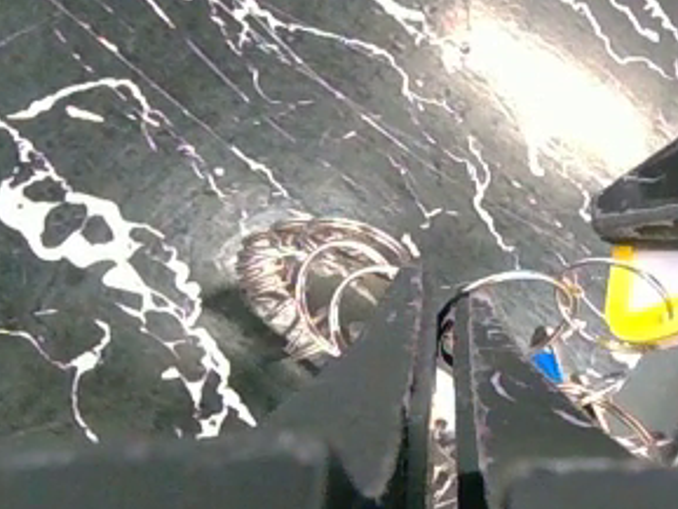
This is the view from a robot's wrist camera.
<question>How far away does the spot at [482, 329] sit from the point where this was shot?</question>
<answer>From the lens, the spot at [482, 329] is about 0.117 metres away.</answer>
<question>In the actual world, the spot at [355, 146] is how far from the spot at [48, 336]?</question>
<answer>Taking depth into account, the spot at [355, 146] and the spot at [48, 336] are 0.114 metres apart.</answer>
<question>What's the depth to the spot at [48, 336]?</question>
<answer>The estimated depth of the spot at [48, 336] from the camera is 0.295 metres.</answer>
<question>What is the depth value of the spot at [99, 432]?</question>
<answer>Looking through the camera, the spot at [99, 432] is about 0.294 metres away.</answer>
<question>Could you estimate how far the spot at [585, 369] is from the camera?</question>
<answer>The depth of the spot at [585, 369] is 0.320 metres.</answer>
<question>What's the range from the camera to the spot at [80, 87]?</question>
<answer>From the viewpoint of this photo, the spot at [80, 87] is 0.303 metres away.</answer>
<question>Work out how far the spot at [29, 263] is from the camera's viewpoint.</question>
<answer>Seen from the camera, the spot at [29, 263] lies at a depth of 0.296 metres.</answer>
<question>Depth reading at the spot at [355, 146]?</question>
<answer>From where the picture was taken, the spot at [355, 146] is about 0.315 metres away.</answer>
